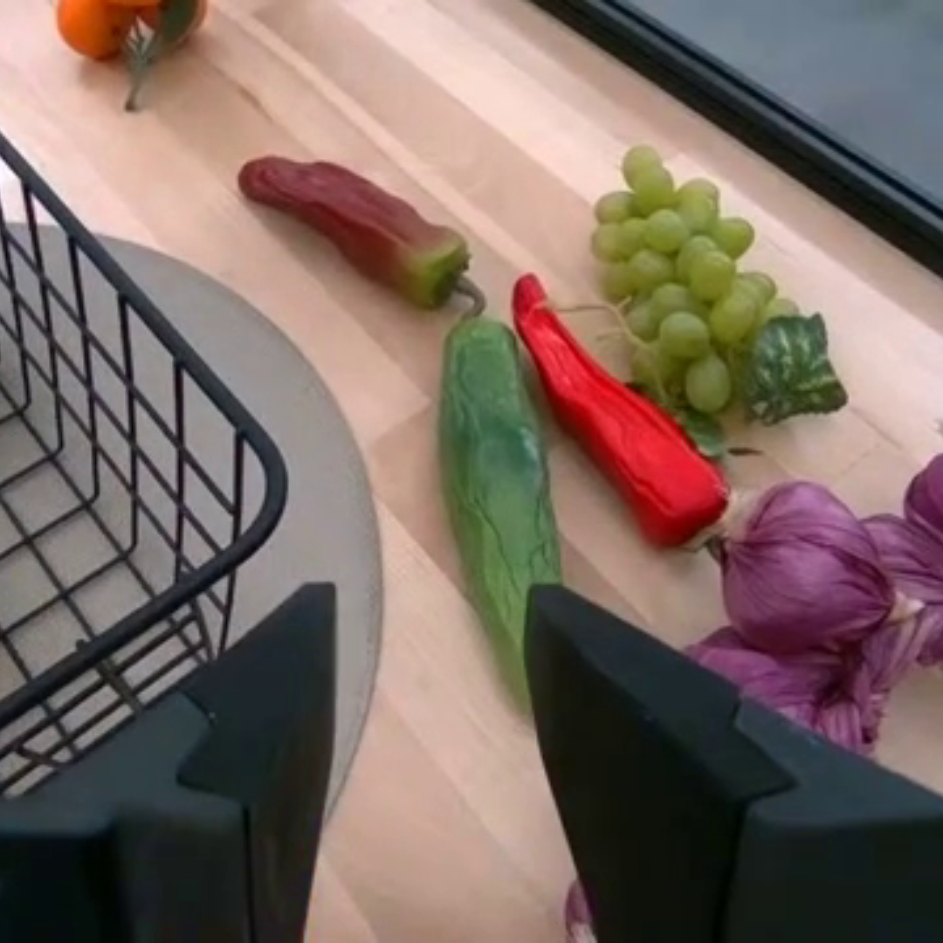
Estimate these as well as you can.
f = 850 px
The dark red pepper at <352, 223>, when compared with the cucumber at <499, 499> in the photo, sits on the left.
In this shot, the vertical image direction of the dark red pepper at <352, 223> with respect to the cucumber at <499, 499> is up.
